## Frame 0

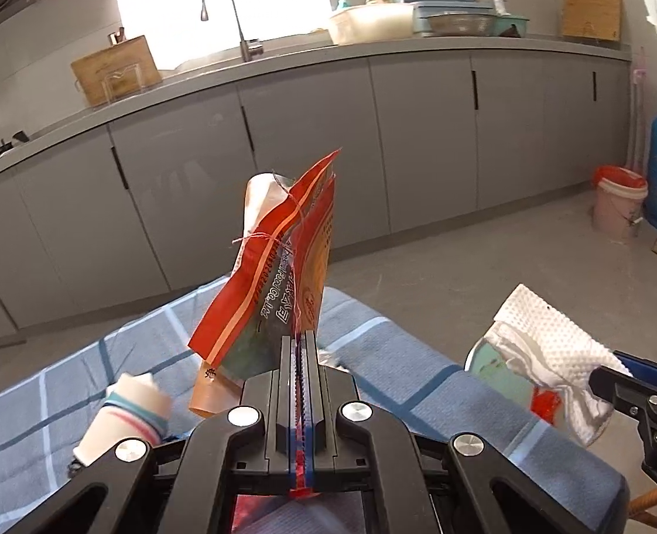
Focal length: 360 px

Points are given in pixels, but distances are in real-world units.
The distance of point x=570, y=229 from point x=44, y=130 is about 2.450 m.
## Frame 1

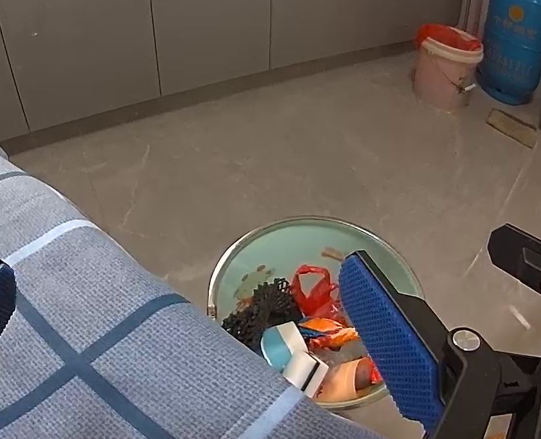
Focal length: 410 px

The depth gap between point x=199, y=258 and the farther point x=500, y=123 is 0.490 m.
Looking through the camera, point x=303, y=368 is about 0.387 m away.
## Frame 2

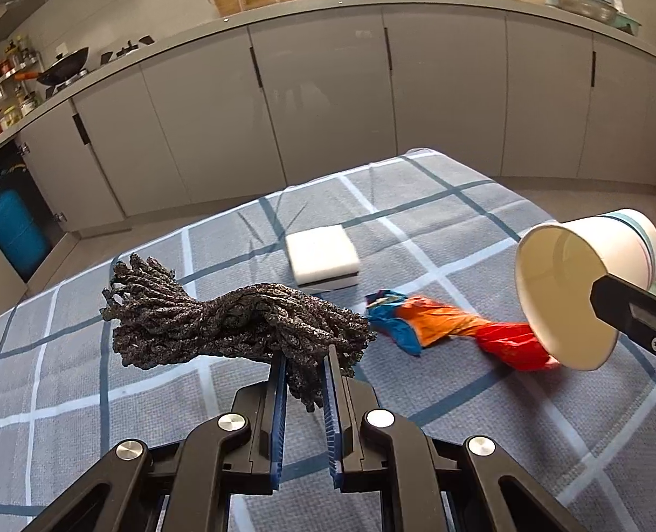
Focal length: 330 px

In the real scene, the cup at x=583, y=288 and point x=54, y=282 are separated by 1.869 m, point to point.
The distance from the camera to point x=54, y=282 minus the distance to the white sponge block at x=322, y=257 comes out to 0.979 m.
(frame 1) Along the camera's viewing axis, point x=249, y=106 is 1.334 m out.
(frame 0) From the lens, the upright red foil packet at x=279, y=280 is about 0.139 m away.
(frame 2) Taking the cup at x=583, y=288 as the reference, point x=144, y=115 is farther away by 0.906 m.
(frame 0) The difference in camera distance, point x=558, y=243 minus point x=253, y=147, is 0.193 m.
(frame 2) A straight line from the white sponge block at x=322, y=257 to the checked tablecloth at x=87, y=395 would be 0.249 m long.
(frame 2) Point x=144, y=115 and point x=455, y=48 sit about 1.136 m from each other.
